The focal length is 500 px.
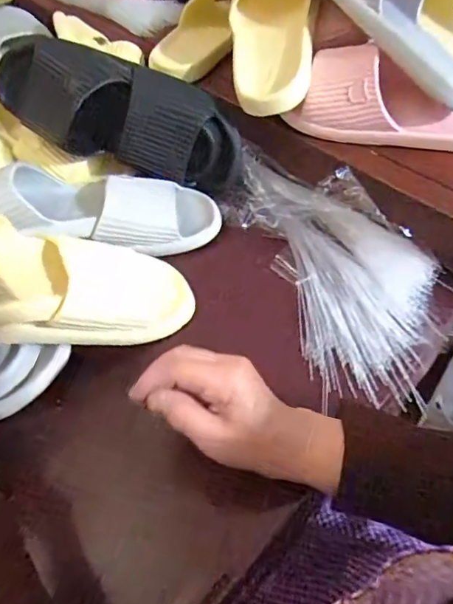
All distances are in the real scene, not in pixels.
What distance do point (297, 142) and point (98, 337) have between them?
30.3 centimetres

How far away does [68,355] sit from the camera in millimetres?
460

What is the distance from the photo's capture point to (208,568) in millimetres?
455

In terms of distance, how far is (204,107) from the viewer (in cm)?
54.7

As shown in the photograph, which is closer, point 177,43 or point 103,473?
point 103,473

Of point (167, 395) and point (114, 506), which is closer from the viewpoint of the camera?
point (167, 395)

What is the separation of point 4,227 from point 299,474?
0.312m

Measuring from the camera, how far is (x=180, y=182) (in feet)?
1.951

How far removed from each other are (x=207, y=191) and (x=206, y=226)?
6.5 cm

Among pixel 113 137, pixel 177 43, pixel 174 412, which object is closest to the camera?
pixel 174 412

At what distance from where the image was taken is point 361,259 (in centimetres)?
52.1

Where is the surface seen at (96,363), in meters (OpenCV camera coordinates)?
(-0.117, 0.053, 0.470)

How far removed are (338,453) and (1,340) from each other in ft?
0.916

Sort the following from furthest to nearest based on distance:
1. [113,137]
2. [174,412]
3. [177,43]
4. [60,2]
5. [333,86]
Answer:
[60,2] > [177,43] > [113,137] > [333,86] > [174,412]

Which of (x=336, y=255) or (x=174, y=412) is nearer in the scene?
(x=174, y=412)

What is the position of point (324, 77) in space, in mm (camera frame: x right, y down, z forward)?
(106, -241, 512)

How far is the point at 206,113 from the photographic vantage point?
54.4 centimetres

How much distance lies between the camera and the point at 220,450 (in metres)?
0.355

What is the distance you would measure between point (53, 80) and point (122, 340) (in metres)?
0.300

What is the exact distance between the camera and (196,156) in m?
0.568

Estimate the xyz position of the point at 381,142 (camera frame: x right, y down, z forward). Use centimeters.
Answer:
(16.8, -17.3, 52.3)

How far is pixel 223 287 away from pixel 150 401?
0.606ft

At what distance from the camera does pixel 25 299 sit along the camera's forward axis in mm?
399
